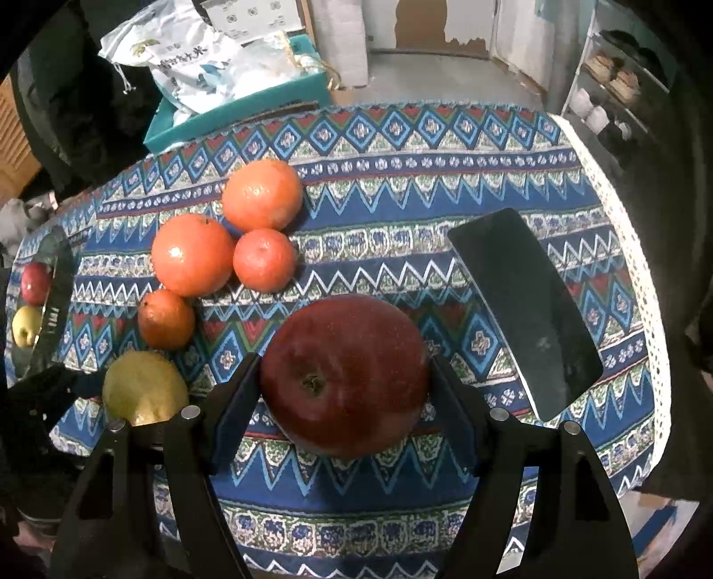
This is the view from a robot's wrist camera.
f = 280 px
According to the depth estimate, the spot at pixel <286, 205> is 19.1 cm from the camera.
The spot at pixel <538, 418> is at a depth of 13.5 cm.
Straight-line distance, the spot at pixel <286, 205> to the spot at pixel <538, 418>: 23.3 cm.
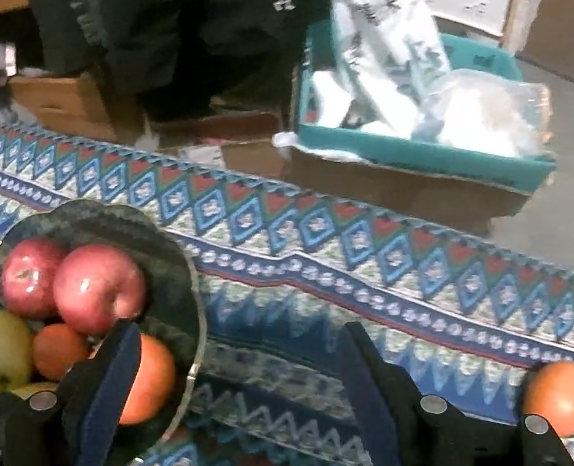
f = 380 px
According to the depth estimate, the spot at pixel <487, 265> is 30.0 cm from the camera.
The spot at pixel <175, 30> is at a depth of 49.8 cm.
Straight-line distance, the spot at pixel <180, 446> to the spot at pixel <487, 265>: 28.6 cm.
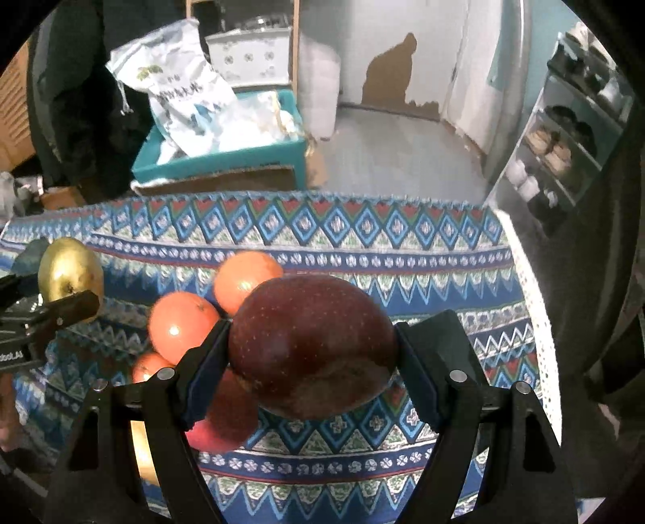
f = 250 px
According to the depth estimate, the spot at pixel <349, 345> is 8.1 cm from the camera.
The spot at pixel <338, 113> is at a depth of 128.9 cm.
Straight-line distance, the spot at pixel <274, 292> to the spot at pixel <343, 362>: 3.7 cm.
